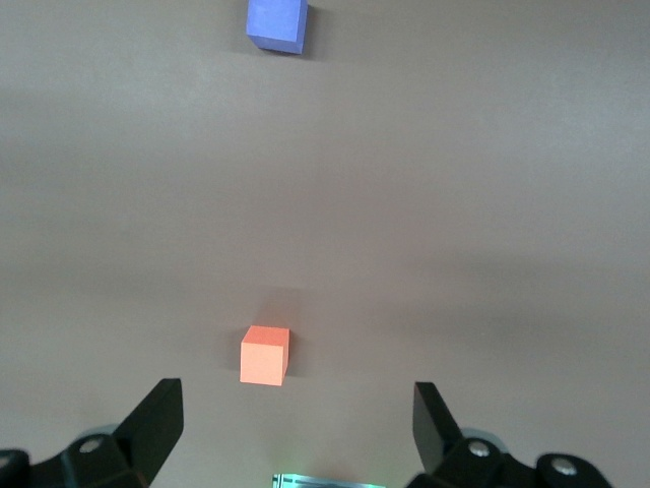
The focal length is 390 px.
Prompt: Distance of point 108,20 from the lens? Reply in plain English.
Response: The depth is 51.1 centimetres.

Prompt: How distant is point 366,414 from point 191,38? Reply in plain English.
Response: roughly 60.5 centimetres

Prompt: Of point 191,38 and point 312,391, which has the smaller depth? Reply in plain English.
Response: I'd say point 191,38.

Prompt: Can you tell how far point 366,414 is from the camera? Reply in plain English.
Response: The camera is 62.9 centimetres from point 366,414.

